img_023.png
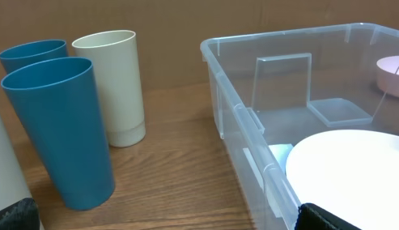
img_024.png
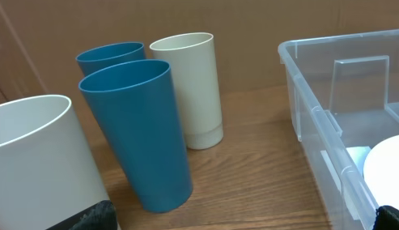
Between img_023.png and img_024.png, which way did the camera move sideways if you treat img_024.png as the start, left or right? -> Right.
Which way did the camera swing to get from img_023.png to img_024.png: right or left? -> Left.
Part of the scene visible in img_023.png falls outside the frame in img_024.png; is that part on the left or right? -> Right.
